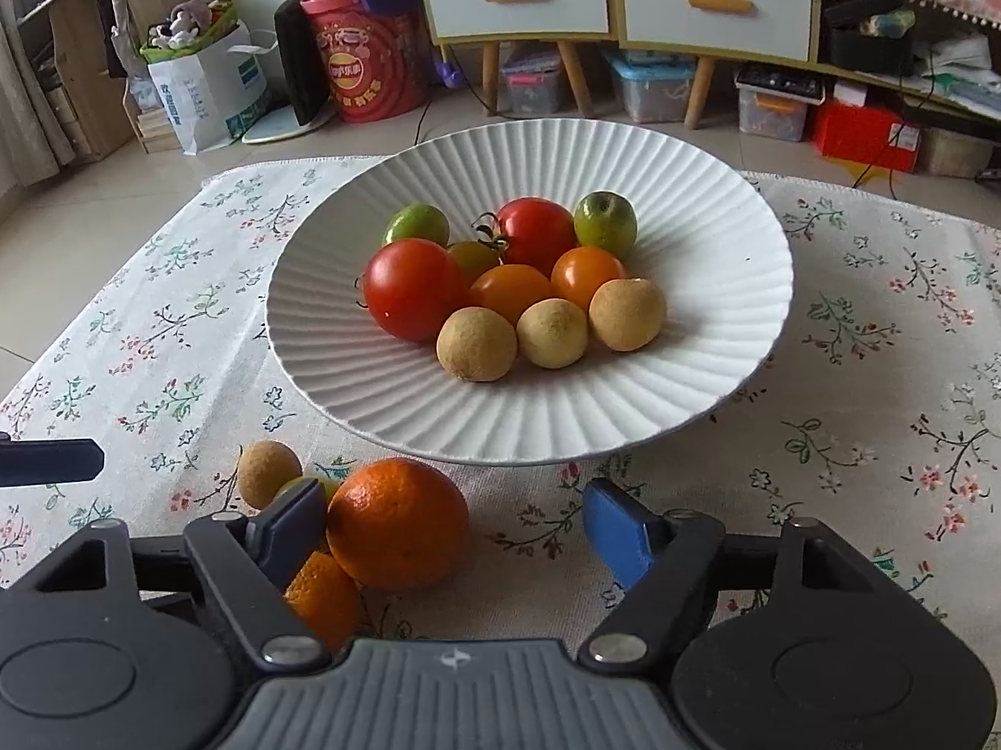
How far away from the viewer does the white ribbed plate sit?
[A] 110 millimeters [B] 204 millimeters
[B]
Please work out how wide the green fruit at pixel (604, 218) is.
27 millimeters
